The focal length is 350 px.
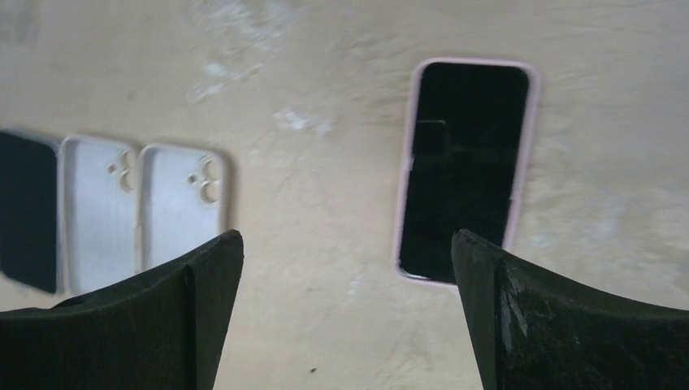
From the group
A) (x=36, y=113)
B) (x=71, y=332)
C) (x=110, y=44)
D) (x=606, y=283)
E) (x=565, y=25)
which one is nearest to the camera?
(x=71, y=332)

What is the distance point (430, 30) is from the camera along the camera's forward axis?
230mm

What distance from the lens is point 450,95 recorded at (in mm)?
224

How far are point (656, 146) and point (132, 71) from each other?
0.374 metres

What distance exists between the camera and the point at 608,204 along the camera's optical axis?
22.6 cm

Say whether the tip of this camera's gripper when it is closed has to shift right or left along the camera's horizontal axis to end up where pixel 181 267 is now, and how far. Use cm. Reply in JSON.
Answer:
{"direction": "left", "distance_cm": 4.6}

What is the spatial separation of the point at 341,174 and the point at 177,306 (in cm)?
17.6

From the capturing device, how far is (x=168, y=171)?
28.5 cm

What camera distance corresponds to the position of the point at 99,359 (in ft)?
0.211

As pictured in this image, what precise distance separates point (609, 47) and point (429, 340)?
0.747ft

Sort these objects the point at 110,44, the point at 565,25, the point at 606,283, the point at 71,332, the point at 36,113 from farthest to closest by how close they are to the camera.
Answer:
the point at 36,113 > the point at 110,44 > the point at 606,283 > the point at 565,25 > the point at 71,332

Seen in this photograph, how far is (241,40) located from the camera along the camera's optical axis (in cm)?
25.6

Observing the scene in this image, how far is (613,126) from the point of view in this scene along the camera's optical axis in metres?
0.218

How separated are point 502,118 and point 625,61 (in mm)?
78

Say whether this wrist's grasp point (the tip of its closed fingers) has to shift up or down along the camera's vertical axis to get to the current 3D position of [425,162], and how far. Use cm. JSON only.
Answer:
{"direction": "up", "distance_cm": 4.0}

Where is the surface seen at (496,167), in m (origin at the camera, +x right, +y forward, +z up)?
(0.093, 0.227, 0.021)

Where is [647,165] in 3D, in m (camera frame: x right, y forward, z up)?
(0.185, 0.218, 0.022)

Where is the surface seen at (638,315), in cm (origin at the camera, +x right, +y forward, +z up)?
(4.8, 5.8, -1.9)

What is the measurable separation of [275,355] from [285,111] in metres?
0.200

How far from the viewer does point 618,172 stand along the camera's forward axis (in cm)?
22.2

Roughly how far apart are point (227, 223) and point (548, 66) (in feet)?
0.833

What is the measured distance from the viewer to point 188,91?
271mm

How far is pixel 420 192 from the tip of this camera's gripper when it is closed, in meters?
0.103

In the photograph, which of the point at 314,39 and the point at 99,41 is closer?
the point at 314,39

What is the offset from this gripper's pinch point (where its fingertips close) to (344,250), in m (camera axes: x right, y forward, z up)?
(-0.004, 0.118, -0.022)

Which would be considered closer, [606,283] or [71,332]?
[71,332]
